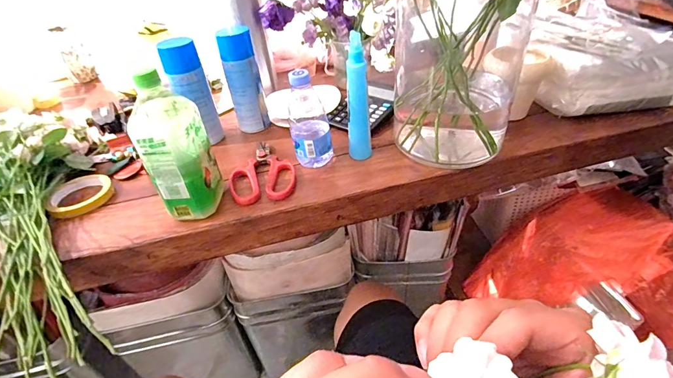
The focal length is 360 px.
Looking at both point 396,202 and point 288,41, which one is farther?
point 288,41

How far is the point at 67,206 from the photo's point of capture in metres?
0.595

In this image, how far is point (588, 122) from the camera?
67.9cm

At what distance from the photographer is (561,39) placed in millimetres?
740

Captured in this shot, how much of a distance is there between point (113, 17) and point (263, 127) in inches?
25.04

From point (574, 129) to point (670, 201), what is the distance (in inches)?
28.09

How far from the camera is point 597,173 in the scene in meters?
0.932

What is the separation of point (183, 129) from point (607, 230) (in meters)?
1.113

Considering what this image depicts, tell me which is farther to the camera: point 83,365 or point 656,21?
point 656,21

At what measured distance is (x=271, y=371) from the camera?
3.527 ft

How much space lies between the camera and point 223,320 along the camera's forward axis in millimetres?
891

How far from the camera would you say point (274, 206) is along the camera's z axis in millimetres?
561

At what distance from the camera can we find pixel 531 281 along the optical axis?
3.376 feet

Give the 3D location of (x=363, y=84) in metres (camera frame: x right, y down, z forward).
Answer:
(0.041, -0.163, 0.560)

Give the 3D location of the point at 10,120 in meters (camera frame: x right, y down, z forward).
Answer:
(-0.584, -0.123, 0.656)

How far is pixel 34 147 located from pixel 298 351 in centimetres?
85.4

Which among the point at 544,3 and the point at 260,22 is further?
the point at 544,3

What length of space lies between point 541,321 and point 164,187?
0.472 metres

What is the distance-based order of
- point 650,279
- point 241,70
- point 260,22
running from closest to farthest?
point 241,70 → point 260,22 → point 650,279

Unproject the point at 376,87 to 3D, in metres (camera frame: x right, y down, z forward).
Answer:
(0.087, -0.220, 0.778)

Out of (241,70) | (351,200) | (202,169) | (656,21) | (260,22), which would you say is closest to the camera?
(202,169)

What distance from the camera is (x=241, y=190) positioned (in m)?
0.595

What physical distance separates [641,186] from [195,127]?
4.443 feet
